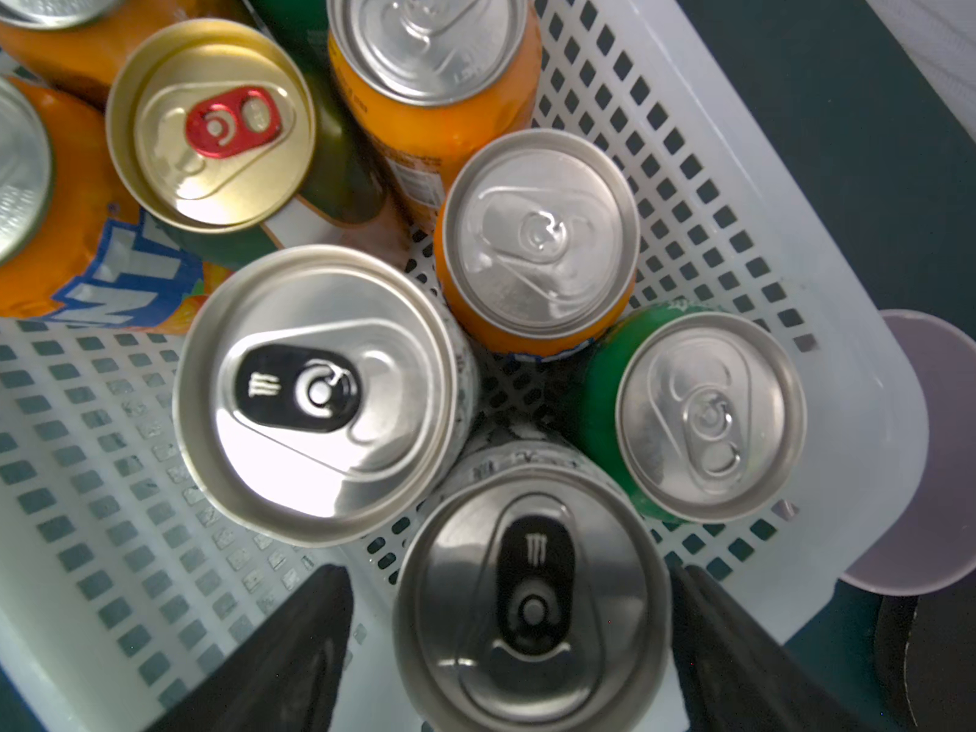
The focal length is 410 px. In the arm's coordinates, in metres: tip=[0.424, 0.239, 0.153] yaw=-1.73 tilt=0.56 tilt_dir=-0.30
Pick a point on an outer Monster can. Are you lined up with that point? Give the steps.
Outer Monster can: at (531, 607)
Where the gripper would land: (501, 592)
Gap right in the picture ≈ 0.004 m
Gap up in the picture ≈ 0.005 m, after correcting for the viewing angle (in raw pixels, the point is below the landing spot)
Picture right, in the arm's axes = (cos(yaw), sin(yaw)) = (cos(-1.73), sin(-1.73)) = (-0.159, -0.987)
Picture up, in the arm's axes = (-sin(yaw), cos(yaw)) = (0.987, -0.159)
Move = gap right × picture right + gap up × picture up = 0.004 × (-0.159, -0.987) + 0.005 × (0.987, -0.159) = (0.004, -0.005) m
New position = tip + move = (0.424, 0.239) + (0.004, -0.005) = (0.428, 0.234) m
Distance to move = √(0.004² + (-0.005)²) = 0.006 m
Lined up (within 0.02 m)? 0.006 < 0.02, so yes
